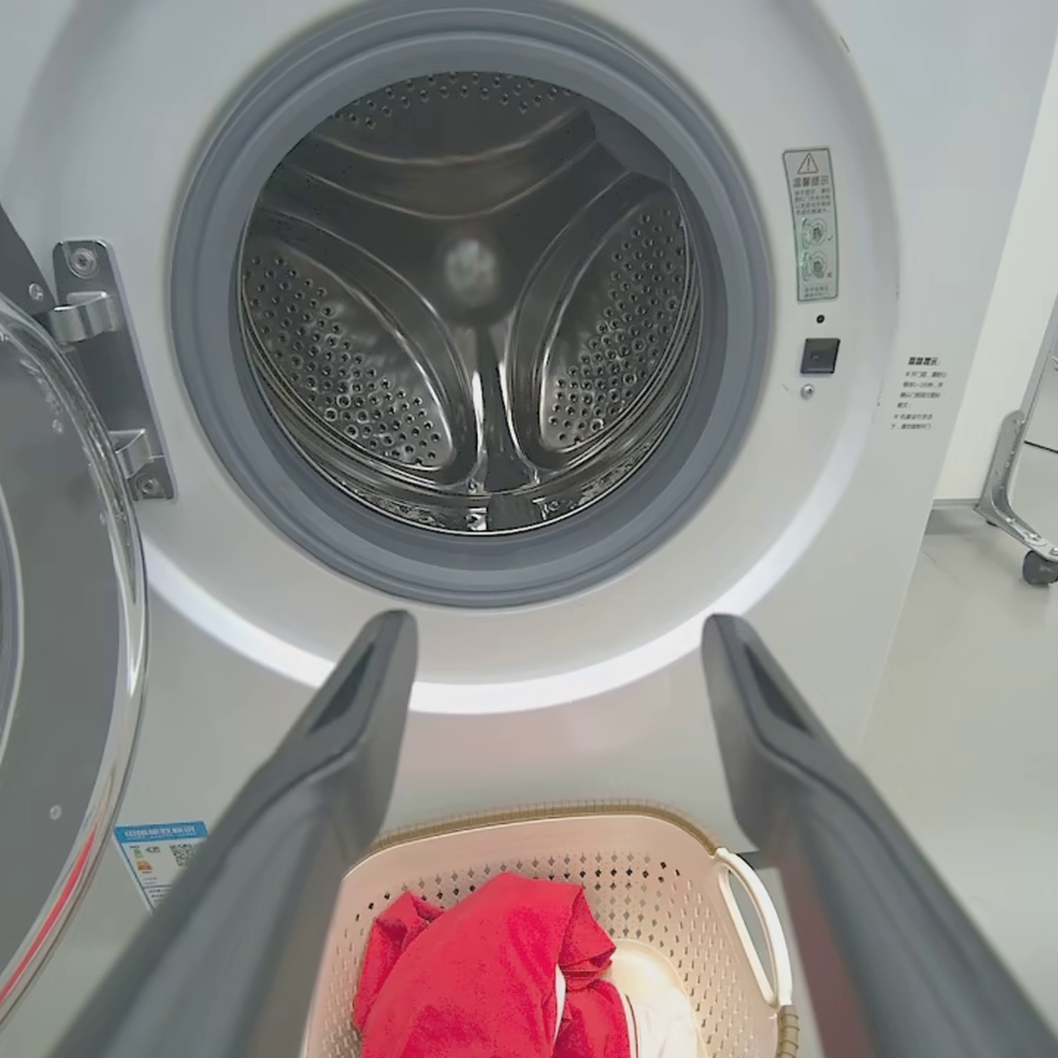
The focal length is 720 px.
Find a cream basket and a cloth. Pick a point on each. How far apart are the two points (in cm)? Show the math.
Cream basket: at (653, 872), depth ≈ 52.8 cm
Cloth: at (463, 997), depth ≈ 41.7 cm
Offset in the image plane ≈ 12.6 cm
Depth offset = 52.8 − 41.7 = 11.1 cm
Distance = √(offset in the image plane² + depth offset²) = √(12.6² + 11.1²) = 16.8 cm
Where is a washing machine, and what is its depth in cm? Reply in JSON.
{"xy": [215, 325], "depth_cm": 36.0}
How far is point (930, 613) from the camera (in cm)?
112.0
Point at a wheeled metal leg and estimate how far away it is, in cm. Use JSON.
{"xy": [999, 509], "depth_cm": 119.1}
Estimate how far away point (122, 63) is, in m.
0.298
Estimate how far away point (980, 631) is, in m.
1.095
